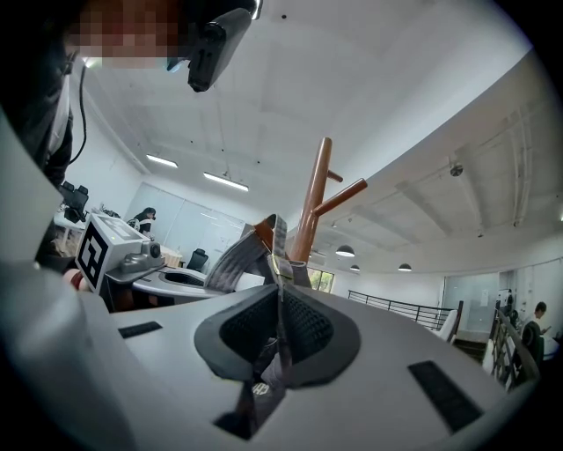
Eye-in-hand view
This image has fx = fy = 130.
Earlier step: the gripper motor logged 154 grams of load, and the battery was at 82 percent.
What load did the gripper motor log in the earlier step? It logged a load of 154 grams.
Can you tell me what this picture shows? It is a fisheye view past a gripper in a bright white office-like room, with a brown wooden post with pegs, some hanging striped material, and a few people around.
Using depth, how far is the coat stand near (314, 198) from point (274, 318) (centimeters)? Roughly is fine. 20
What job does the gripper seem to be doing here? It seems to be handling a strip of dark material near a wooden post with pegs, perhaps to hang it up or take it down.
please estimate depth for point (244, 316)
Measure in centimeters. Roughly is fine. 7
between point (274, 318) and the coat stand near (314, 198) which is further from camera coat stand near (314, 198)
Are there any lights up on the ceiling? Yes, there are lights on the ceiling.
